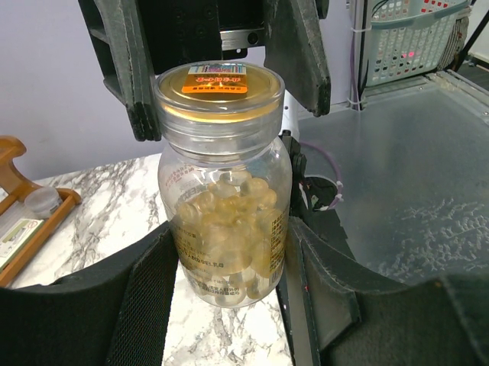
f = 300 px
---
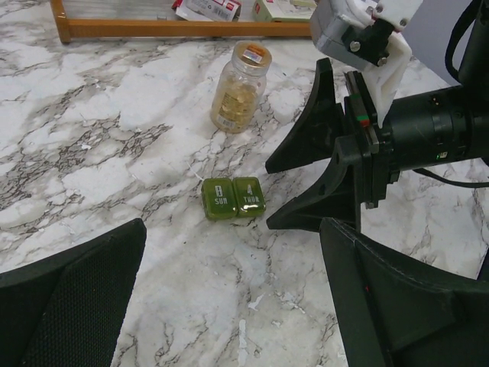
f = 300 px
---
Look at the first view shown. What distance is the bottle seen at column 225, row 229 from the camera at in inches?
The bottle seen at column 225, row 229 lies at roughly 4.1 inches from the camera.
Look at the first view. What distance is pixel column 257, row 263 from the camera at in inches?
The camera depth at pixel column 257, row 263 is 4.6 inches.
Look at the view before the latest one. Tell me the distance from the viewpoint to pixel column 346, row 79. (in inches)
From the lens, pixel column 346, row 79 is about 28.5 inches away.
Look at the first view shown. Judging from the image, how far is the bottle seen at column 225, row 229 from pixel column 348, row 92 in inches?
The bottle seen at column 225, row 229 and pixel column 348, row 92 sit about 29.0 inches from each other.
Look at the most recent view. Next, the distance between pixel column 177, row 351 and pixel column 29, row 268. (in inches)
The real-world distance between pixel column 177, row 351 and pixel column 29, row 268 is approximately 7.1 inches.
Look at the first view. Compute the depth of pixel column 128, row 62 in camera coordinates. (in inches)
From where the picture was taken, pixel column 128, row 62 is about 3.6 inches away.
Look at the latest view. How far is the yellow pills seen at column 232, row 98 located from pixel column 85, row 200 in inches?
A straight line from the yellow pills seen at column 232, row 98 to pixel column 85, row 200 would be 6.9 inches long.
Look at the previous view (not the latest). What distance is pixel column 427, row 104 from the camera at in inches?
Pixel column 427, row 104 lies at roughly 28.0 inches from the camera.
